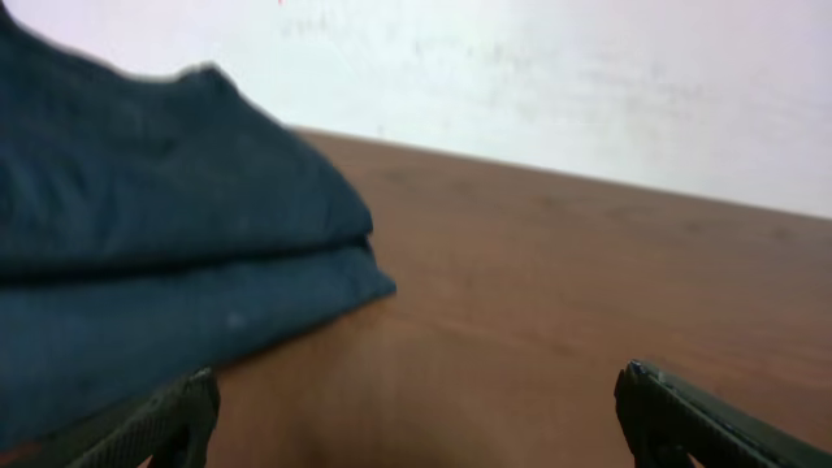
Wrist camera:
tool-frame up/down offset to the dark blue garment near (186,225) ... down: 20mm
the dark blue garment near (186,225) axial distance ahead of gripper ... 128mm
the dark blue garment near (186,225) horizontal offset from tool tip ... left: 121mm
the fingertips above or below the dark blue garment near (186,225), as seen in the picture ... below
